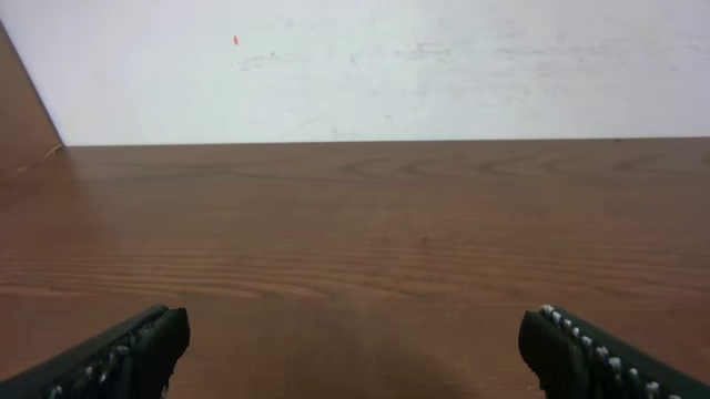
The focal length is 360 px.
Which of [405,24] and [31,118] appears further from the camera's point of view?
[31,118]

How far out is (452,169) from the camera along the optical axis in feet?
1.734

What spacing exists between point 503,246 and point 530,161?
0.738ft

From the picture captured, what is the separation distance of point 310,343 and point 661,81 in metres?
0.654

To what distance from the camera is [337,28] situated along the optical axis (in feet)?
1.757

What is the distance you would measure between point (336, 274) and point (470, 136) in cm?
38.3

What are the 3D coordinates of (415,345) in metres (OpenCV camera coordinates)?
(0.045, 0.115, 0.283)

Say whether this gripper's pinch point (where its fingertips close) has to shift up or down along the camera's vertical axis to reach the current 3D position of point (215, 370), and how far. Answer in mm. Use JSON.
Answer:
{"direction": "down", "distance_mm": 95}

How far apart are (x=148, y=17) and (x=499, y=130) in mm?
582

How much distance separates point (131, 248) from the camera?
0.397 m

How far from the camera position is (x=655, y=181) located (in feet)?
1.578

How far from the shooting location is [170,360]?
0.090 metres

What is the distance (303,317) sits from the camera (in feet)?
1.018

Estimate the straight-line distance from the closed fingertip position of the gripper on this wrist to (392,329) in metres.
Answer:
0.216

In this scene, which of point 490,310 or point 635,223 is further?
point 635,223

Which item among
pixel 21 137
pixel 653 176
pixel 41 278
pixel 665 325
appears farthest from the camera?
pixel 21 137

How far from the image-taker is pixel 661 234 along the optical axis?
0.386 m

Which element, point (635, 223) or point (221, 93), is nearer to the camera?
point (635, 223)

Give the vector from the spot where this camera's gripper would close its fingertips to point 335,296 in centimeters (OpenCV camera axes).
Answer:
(-1.9, 5.4, 23.3)

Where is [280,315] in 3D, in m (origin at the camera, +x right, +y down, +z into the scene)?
(-0.067, 0.100, 0.312)

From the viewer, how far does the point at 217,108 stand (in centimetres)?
60.6

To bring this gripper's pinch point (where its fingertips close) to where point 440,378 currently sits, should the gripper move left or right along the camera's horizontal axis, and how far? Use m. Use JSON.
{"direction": "right", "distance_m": 0.061}

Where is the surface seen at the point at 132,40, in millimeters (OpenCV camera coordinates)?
(-350, -248, 554)

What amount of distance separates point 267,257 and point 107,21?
0.468 meters

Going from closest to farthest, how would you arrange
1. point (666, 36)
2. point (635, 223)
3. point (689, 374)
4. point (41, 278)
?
point (689, 374)
point (41, 278)
point (635, 223)
point (666, 36)

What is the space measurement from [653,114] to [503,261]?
0.454m

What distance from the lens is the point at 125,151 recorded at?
24.76 inches
